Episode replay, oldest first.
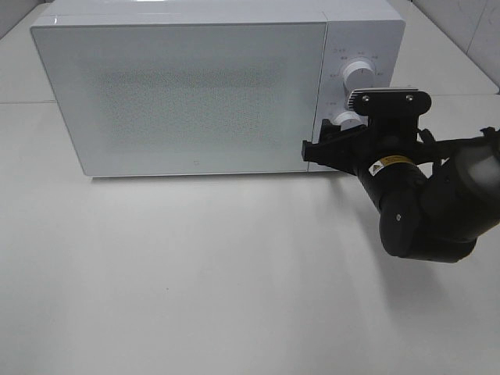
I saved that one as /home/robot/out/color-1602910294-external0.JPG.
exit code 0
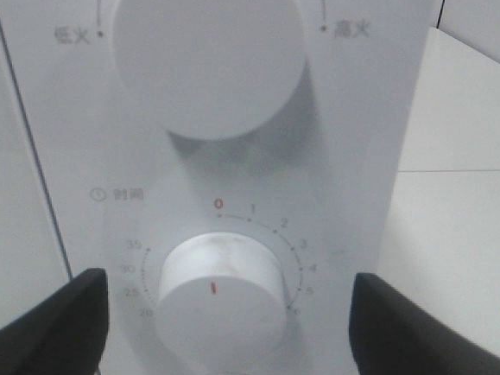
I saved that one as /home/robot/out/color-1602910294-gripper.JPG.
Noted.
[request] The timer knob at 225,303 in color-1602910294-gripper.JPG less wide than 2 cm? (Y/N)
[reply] N
